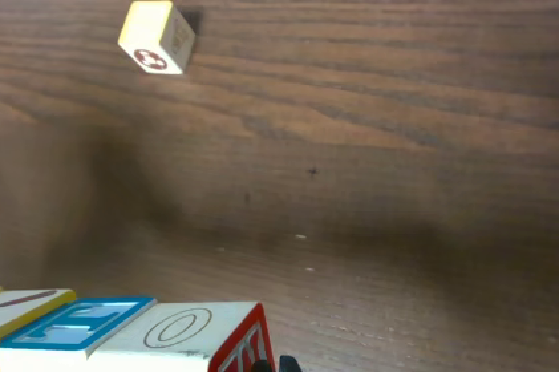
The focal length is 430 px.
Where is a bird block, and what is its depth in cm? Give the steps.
Location: (156, 37)
Opposite edges: (124, 26), (191, 46)
Span in the image = sqrt((191 - 124)^2 + (46 - 26)^2) = 70 px
Physical span: about 4.3 cm
Depth = focal length * physical span / span in the image = 430 * 4.3 / 70 = 26.4 cm
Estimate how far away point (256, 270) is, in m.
0.230
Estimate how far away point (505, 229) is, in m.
0.192
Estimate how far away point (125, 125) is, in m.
0.289
